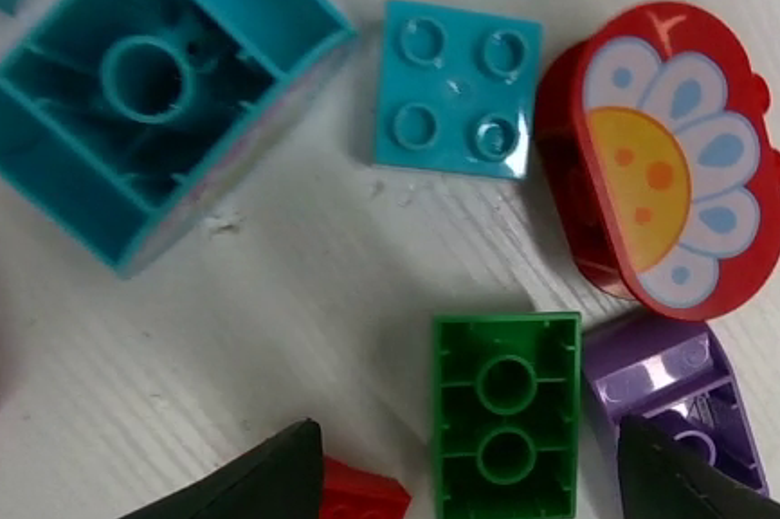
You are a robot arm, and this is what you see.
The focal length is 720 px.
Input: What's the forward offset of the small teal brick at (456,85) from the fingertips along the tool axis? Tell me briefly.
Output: Looks like 4.7 cm.
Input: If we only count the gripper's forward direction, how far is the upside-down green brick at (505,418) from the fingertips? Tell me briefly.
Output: Looks like 0.6 cm.
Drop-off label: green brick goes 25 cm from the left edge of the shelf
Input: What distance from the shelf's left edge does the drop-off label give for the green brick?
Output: The label gives 25 cm.
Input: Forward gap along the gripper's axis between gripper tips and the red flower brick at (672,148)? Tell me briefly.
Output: Around 3.7 cm forward.
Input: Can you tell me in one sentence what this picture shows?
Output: Several colourful toy building bricks are scattered on a pale, wood-grained surface, with the dark tips of my gripper at the bottom edge.
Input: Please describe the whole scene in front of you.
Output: I'm looking down at toy bricks spread over a whitish, wood-grained surface. There are two teal bricks at the top, a red one with a flower picture at the upper right, and green, purple and red ones lower down. The two dark fingers of my gripper reach in from the bottom edge.
